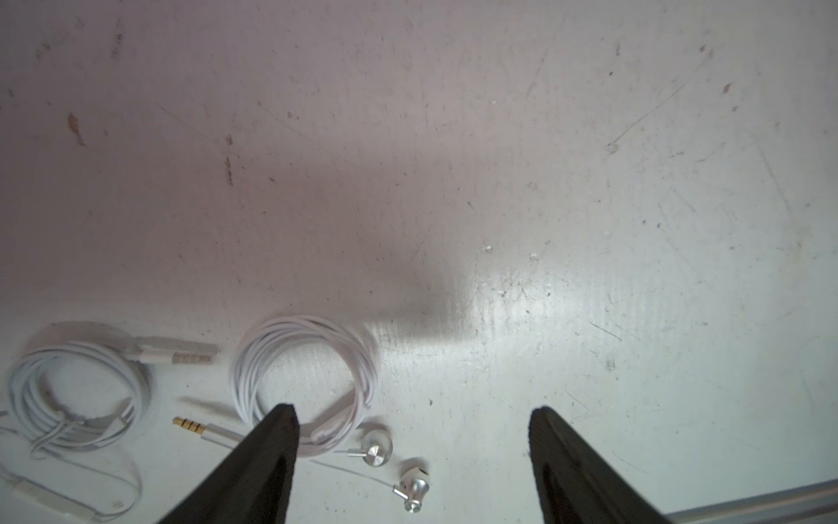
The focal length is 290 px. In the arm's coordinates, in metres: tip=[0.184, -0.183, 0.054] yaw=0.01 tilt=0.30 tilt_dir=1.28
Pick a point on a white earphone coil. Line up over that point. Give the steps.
White earphone coil: pixel (302, 326)
Going straight down, the gripper lands at: (412, 351)
Offset right in the picture ≈ -0.050 m
Offset up in the picture ≈ 0.013 m
Picture right, in the arm's axes = (cos(yaw), sin(yaw)) = (cos(0.01), sin(0.01)) = (1.000, 0.010)
Picture up, in the arm's axes = (-sin(yaw), cos(yaw)) = (-0.010, 1.000)
Move = offset right · picture right + offset up · picture up = -0.050 · (1.000, 0.010) + 0.013 · (-0.010, 1.000) = (-0.050, 0.012) m
Target = tip + move = (0.184, -0.183) + (-0.050, 0.012) = (0.134, -0.171) m
Length of the move = √((-0.050)² + 0.012²) = 0.051 m
Lined up already (within 0.02 m)? 0.051 ≥ 0.02, so no
